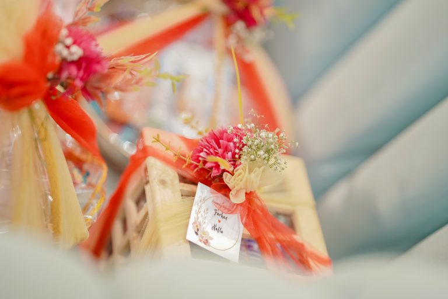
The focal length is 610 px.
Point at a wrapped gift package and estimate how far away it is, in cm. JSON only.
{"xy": [172, 213], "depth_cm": 60.3}
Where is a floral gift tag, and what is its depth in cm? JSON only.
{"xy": [214, 226], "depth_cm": 61.1}
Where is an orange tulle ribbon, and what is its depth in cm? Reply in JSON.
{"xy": [248, 209], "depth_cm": 62.3}
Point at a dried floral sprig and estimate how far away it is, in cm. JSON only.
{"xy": [179, 154], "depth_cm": 62.7}
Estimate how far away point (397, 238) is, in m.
0.751
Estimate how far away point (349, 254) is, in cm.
80.3
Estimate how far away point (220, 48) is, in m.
0.909
